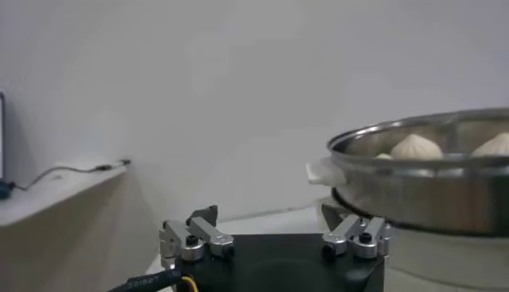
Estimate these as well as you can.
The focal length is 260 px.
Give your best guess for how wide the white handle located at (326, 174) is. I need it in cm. My estimate is 4.2 cm.
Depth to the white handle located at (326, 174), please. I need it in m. Close to 0.331 m.
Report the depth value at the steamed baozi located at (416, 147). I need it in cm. About 41.0 cm.
